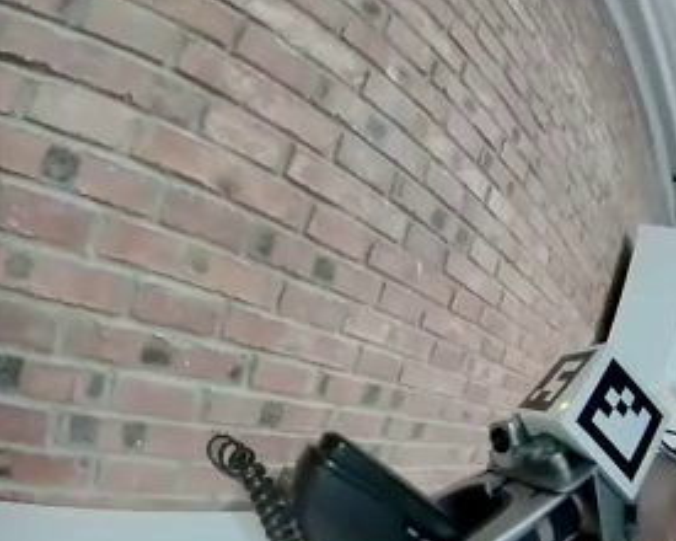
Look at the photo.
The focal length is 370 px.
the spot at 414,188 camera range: 662 millimetres
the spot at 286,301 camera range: 539 millimetres
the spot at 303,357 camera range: 563 millimetres
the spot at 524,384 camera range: 1023 millimetres
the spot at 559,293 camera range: 1070 millimetres
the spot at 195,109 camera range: 446 millimetres
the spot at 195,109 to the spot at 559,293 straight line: 1090 millimetres
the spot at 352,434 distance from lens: 635 millimetres
